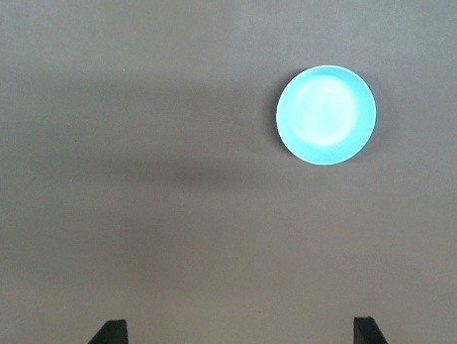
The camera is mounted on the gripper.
Move the end effector until it points at the blue bowl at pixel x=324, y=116 — how far in each direction, sideways and vertical in cm?
right 9.0 cm; up 10.9 cm
What is the projected distance from the fingertips to the blue bowl along the approach direction in cm?
34.9 cm
